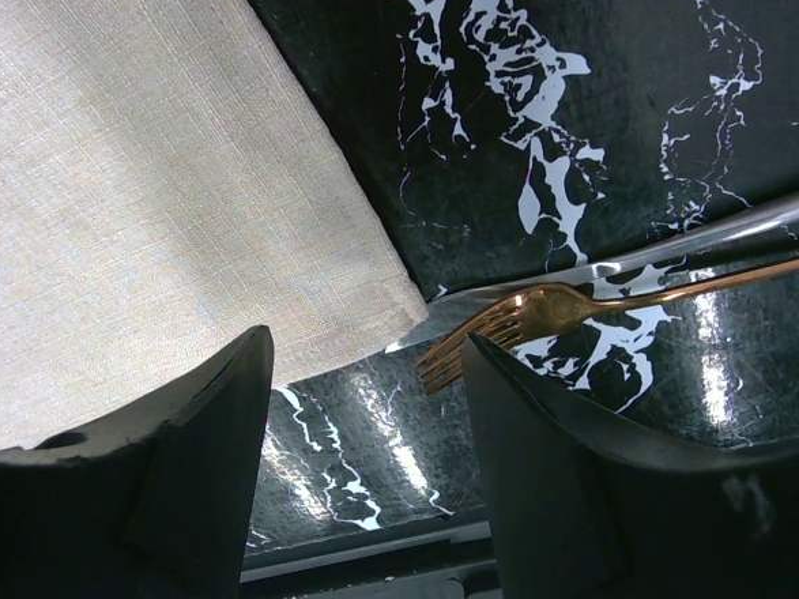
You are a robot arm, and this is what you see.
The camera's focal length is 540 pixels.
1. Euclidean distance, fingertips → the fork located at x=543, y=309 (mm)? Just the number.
68
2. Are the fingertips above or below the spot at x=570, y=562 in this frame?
above
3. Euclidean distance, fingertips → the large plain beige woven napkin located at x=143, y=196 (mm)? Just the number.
82
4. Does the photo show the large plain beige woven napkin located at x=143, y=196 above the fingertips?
yes
